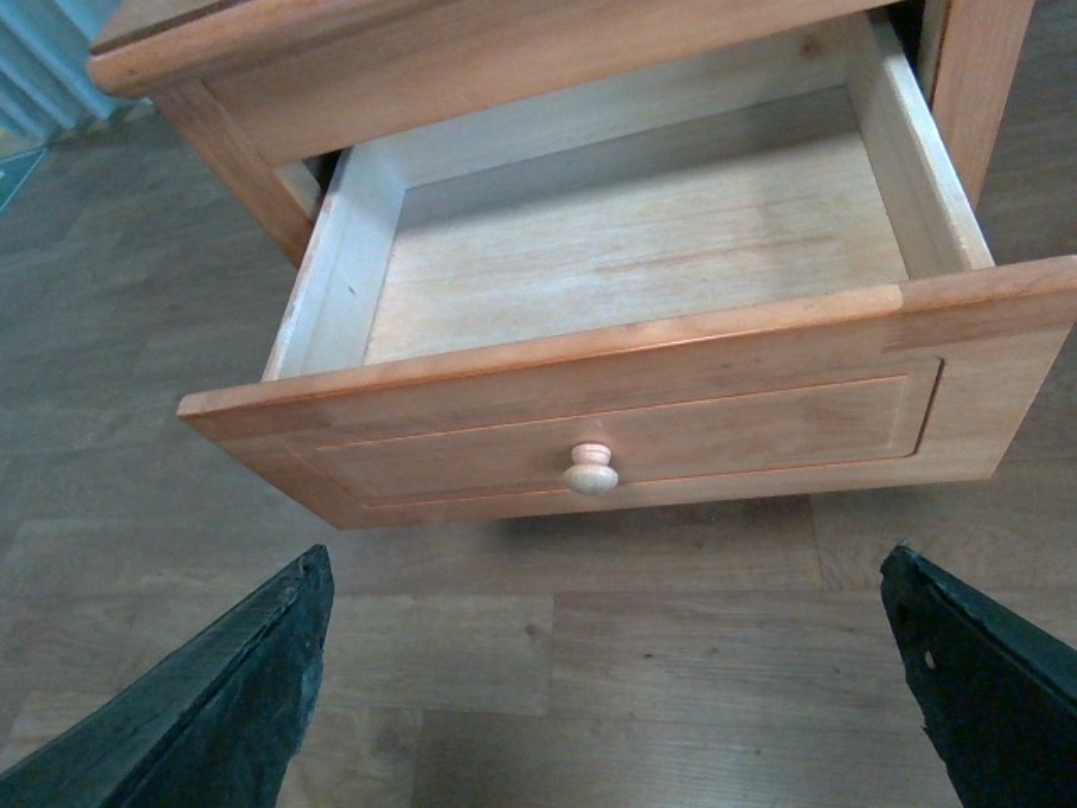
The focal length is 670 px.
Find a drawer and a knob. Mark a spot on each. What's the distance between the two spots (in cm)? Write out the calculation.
Drawer: pixel (672, 419), depth ≈ 29.0 cm
Knob: pixel (588, 470), depth ≈ 30.4 cm
Offset in the image plane ≈ 4.2 cm
Depth offset = 30.4 - 29.0 = 1.4 cm
Distance = √(offset in the image plane² + depth offset²) = √(4.2² + 1.4²) = 4.4 cm
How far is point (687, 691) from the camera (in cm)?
56.2
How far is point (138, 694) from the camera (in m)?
0.07
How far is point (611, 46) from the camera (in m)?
0.34
